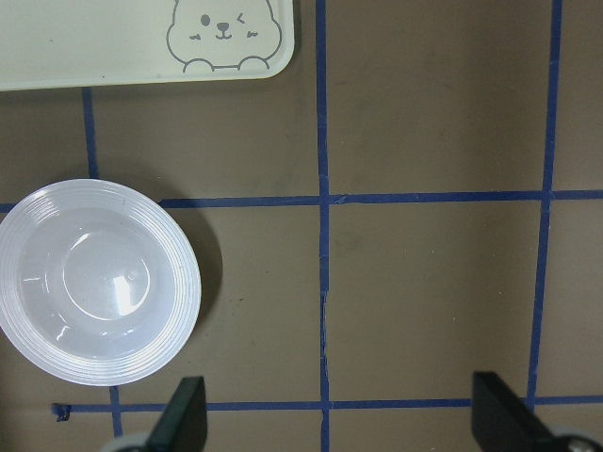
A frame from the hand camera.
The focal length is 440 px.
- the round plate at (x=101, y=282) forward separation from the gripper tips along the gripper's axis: 32 cm.
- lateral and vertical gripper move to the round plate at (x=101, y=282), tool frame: Left by 24 cm, down by 4 cm.
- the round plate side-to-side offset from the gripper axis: Left by 24 cm.
